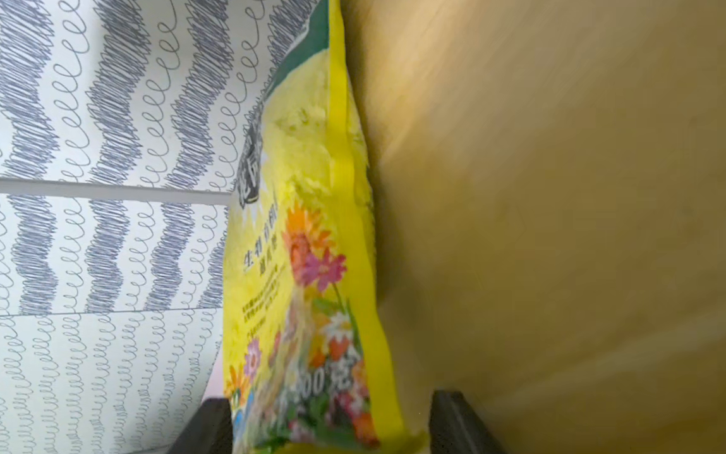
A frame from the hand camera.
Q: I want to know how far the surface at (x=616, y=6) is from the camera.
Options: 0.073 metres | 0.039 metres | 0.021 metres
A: 0.073 metres
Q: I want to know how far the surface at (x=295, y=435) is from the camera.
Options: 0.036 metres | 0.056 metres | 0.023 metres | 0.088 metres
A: 0.088 metres
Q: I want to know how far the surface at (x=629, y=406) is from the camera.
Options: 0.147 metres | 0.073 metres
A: 0.073 metres
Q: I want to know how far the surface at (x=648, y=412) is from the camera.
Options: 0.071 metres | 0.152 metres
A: 0.071 metres
